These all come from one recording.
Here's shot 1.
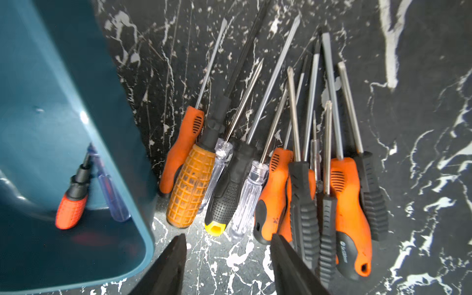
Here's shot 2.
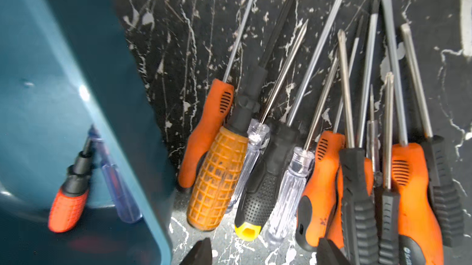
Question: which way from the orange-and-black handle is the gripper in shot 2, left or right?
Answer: right

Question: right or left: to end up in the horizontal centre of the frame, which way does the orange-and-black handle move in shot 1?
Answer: right

